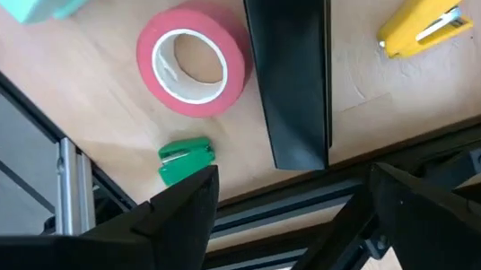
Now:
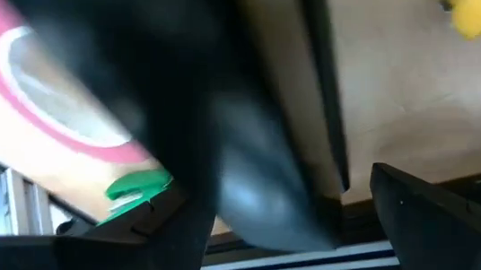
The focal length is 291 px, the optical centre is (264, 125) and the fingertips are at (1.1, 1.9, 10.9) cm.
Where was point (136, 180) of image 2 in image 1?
[184, 143]
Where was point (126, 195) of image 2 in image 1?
[174, 153]
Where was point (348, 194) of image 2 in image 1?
[331, 156]
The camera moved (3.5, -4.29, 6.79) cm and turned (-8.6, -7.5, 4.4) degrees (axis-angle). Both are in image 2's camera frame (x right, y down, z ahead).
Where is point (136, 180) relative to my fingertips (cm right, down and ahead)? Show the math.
In image 1: (184, 143)
Lens distortion: small
Corrected for the turn = (184, 143) rotated by (8.6, 7.5, -4.4) degrees = (224, 104)
Shift in x = 224 − 136 = 88 px
Pixels from centre = 224 − 264 = -40 px
Depth = (focal length × move right − pixels from centre × move ahead) / shift = (291 × 3.5 − (-40) × 6.79) / 88 = (1018.5 − (-271.6)) / 88 = 1290.1 / 88 = 14.7 cm
Right of the camera = (x − centre x) × depth / focal length = (136 − 264) × 14.7 / 291 = -6.5 cm
Down from the camera = (y − centre y) × depth / focal length = (180 − 125) × 14.7 / 291 = 2.8 cm
Offset = (right, down, depth) − fingertips = (-6.5, 2.8, 14.7) − (1.1, 1.9, 10.9) = (-7.6, 0.9, 3.8) cm
Would closing now pinch that exact spot? no
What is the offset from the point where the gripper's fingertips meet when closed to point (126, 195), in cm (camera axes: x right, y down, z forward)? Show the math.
In image 1: (174, 153)
Lens distortion: small
Corrected for the turn = (174, 153) rotated by (8.6, 7.5, -4.4) degrees = (215, 114)
Shift in x = 215 − 126 = 89 px
Pixels from centre = 215 − 264 = -49 px
Depth = (focal length × move right − pixels from centre × move ahead) / shift = (291 × 3.5 − (-49) × 6.79) / 89 = (1018.5 − (-332.71)) / 89 = 1351.21 / 89 = 15.2 cm
Right of the camera = (x − centre x) × depth / focal length = (126 − 264) × 15.2 / 291 = -7.2 cm
Down from the camera = (y − centre y) × depth / focal length = (195 − 125) × 15.2 / 291 = 3.7 cm
Offset = (right, down, depth) − fingertips = (-7.2, 3.7, 15.2) − (1.1, 1.9, 10.9) = (-8.3, 1.8, 4.3) cm
Would closing now pinch that exact spot? no
